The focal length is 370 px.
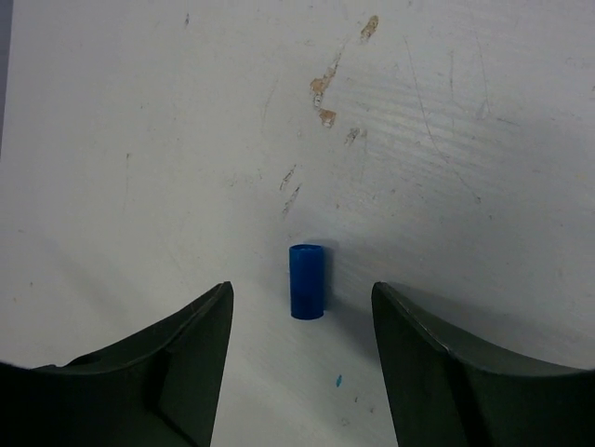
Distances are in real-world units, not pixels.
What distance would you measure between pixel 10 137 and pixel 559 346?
1.310ft

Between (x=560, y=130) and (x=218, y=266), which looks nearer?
(x=560, y=130)

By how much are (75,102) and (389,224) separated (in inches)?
9.26

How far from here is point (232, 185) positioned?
0.610ft

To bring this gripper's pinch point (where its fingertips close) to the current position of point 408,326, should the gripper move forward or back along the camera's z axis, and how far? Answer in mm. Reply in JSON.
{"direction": "back", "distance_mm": 53}

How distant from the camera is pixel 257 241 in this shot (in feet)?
0.60

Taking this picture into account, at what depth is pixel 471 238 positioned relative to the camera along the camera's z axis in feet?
0.43

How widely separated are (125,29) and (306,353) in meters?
0.21

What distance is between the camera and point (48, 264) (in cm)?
29.5

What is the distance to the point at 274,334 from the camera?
0.18 meters

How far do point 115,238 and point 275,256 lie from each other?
13.0 centimetres

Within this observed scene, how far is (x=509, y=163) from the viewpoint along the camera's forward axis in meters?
0.12

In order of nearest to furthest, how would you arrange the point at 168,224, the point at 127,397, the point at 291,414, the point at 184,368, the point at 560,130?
the point at 127,397
the point at 184,368
the point at 560,130
the point at 291,414
the point at 168,224

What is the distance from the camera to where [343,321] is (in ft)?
0.53

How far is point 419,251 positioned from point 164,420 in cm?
10.4

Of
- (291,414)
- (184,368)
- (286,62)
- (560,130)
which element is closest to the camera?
(184,368)

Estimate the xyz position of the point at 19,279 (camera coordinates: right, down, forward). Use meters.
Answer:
(-0.257, 0.046, 0.326)

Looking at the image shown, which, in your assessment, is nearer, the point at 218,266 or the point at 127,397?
the point at 127,397

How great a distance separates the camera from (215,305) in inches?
4.65

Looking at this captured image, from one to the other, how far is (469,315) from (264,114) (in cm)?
12.3

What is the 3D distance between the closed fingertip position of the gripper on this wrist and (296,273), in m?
0.008

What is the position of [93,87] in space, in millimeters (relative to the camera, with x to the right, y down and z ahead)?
(-139, -94, 238)

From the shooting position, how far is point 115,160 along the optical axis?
0.23 metres

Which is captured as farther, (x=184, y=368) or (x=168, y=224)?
(x=168, y=224)

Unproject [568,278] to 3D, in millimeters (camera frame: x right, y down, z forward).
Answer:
(86, 16, 118)

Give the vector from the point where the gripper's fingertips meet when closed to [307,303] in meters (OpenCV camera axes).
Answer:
(0.002, 0.014, 0.008)

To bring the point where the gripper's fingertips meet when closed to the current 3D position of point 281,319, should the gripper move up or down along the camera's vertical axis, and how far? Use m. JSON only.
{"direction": "down", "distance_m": 0.026}
